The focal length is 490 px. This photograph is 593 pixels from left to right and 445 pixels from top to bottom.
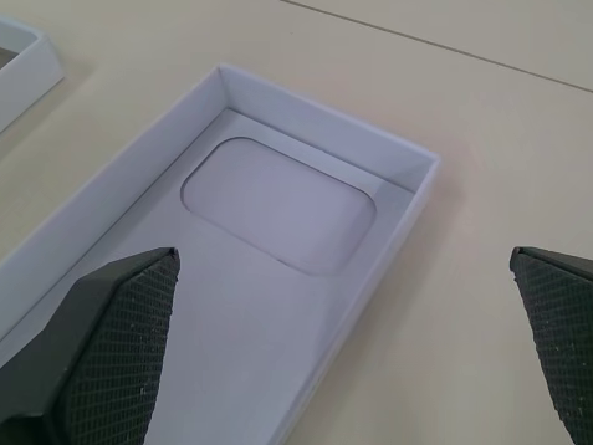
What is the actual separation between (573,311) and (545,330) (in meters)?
0.011

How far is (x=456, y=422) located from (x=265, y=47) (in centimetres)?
20.0

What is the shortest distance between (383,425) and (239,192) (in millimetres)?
107

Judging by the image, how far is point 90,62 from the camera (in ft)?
0.864

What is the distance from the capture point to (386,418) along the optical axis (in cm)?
15.3

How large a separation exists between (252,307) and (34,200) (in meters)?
0.112

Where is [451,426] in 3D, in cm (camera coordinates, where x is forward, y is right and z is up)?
(15.1, 4.9, -6.4)

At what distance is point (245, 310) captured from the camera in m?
0.174

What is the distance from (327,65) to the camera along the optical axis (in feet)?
0.818

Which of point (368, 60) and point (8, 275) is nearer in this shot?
point (8, 275)

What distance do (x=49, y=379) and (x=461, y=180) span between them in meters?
0.179

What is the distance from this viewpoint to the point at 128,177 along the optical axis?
0.194 metres

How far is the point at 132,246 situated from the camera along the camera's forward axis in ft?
0.634

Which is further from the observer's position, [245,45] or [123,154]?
[245,45]

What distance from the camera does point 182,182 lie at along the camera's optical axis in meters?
0.211

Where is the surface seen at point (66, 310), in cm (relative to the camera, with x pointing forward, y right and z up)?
(6.9, -3.2, -1.2)

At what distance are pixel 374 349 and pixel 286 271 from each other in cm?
4.3

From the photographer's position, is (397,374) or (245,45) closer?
(397,374)

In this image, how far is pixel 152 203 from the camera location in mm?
206

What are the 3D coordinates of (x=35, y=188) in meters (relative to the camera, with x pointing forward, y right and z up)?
(0.217, -0.115, 0.015)

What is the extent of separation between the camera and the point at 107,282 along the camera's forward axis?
7.4 cm
